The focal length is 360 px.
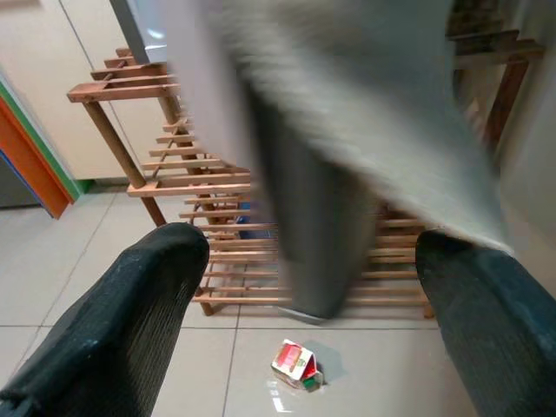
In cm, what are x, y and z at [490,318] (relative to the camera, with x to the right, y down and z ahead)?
(3.9, 2.1, 6.6)

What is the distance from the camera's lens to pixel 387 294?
0.84 m

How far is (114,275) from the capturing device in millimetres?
67

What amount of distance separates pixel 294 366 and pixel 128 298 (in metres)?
0.73

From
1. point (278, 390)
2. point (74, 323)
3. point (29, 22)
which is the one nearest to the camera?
point (74, 323)

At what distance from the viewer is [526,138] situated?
0.47 meters

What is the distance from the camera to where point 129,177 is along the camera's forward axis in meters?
0.62

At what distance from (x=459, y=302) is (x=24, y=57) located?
3.962 ft

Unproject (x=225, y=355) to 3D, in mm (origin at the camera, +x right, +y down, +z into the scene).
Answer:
(-130, 343, 818)

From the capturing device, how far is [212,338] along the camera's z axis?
0.85 meters

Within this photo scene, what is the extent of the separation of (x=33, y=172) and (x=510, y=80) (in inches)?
52.34

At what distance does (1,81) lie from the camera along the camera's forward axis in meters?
1.00

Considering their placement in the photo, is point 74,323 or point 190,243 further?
point 190,243

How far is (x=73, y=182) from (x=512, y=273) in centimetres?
145.7

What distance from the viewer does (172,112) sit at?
744 mm

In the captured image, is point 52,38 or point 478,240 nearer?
point 478,240

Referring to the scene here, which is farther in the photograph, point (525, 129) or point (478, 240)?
point (525, 129)

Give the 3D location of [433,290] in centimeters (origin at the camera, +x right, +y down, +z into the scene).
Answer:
(3.8, 2.1, 8.9)

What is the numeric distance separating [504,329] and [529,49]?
0.48m

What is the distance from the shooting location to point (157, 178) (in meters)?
0.66

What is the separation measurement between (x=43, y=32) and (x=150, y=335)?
1108mm

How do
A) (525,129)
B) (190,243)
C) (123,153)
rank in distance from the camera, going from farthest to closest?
(123,153), (525,129), (190,243)

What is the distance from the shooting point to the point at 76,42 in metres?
0.90
